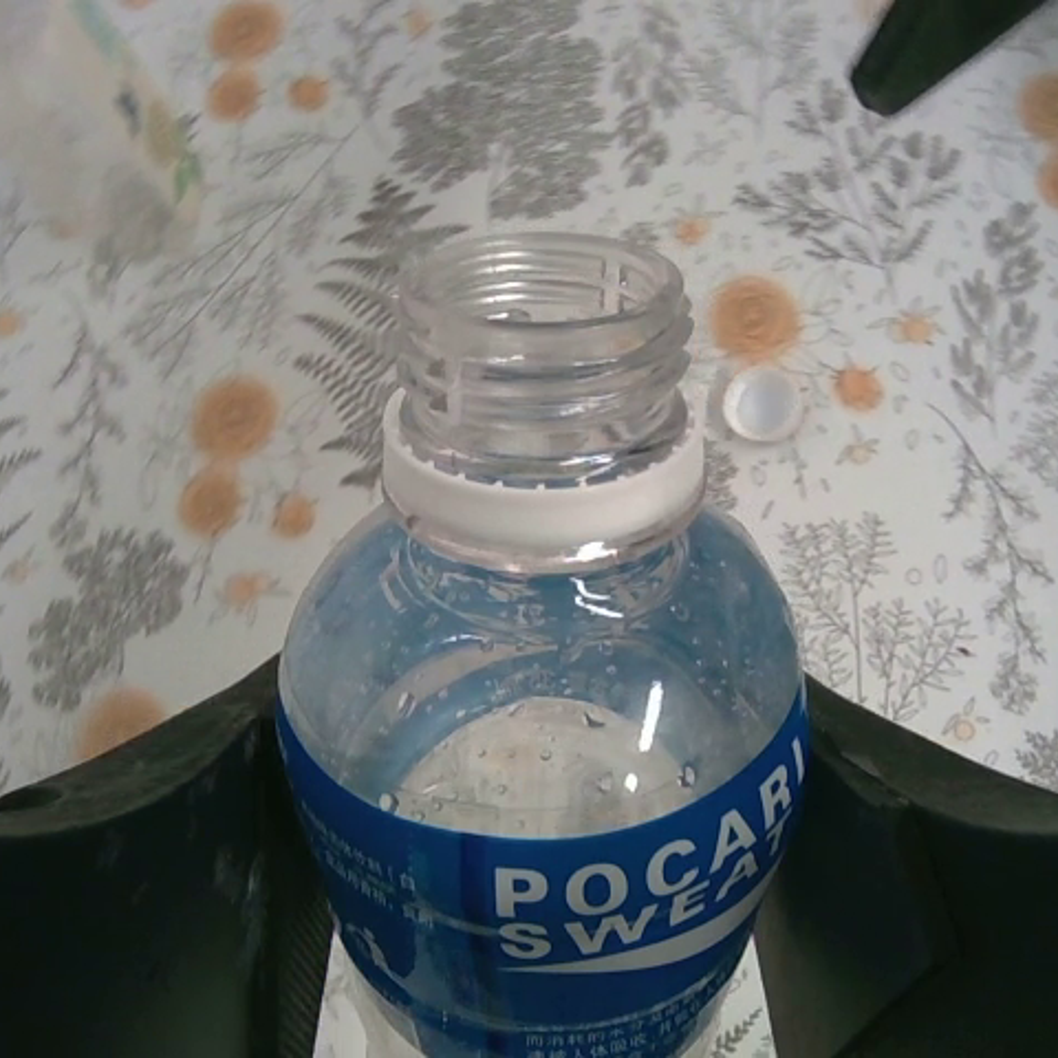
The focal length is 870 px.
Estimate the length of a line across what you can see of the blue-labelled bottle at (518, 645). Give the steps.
Actual size ≈ 5.7 cm
Opposite edges: (285, 645), (796, 645)
Apparent size = 796 − 285 = 511 px
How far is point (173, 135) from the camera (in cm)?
38.3
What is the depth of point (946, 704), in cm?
33.9
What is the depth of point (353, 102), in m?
0.430
